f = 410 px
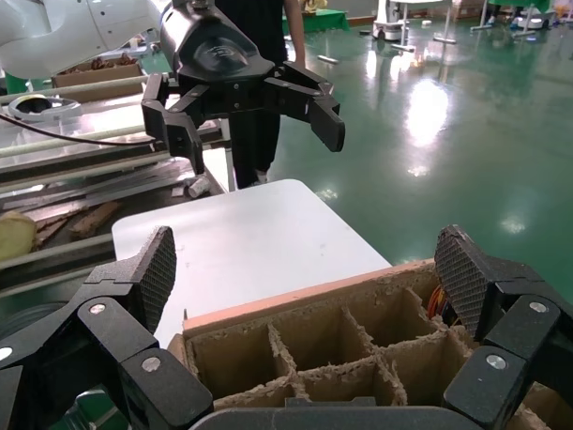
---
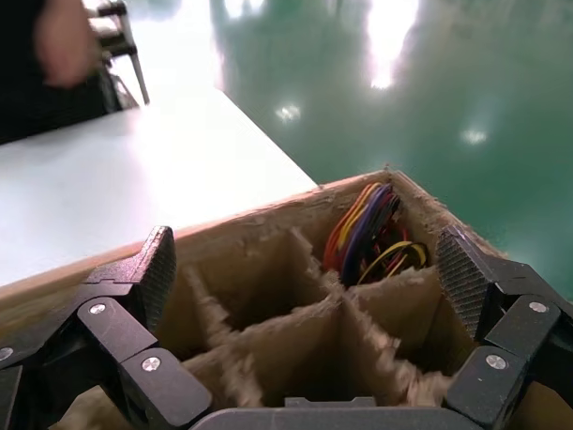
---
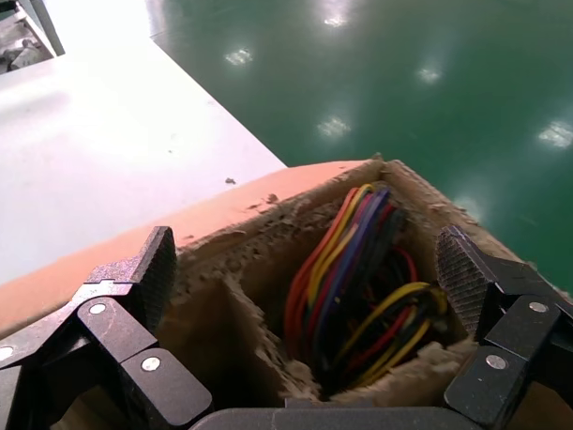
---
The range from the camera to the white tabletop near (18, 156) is sixty-three centimetres.
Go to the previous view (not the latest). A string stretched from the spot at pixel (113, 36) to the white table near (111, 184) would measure fifty-three centimetres.
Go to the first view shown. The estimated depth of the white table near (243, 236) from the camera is one hundred six centimetres.
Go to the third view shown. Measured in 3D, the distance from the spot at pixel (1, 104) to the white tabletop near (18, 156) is sixteen centimetres.
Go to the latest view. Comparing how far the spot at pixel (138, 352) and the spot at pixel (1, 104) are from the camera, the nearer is the spot at pixel (138, 352).
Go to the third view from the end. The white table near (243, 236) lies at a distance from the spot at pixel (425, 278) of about sixty-one centimetres.
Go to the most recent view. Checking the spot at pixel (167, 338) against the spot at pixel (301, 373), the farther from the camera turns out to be the spot at pixel (167, 338).
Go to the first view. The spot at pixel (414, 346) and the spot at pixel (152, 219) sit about eighty-eight centimetres from each other.
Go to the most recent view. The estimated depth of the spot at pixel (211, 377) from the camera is twenty-four centimetres.
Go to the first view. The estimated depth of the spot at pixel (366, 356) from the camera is forty-five centimetres.
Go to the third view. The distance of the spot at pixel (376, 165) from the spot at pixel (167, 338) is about fourteen centimetres.
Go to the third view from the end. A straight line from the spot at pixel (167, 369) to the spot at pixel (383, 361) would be thirty-nine centimetres long.
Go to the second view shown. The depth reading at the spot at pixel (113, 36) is one hundred ten centimetres.
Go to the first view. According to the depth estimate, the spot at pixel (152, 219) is one hundred fourteen centimetres from the camera.
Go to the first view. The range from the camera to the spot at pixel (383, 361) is forty-three centimetres.
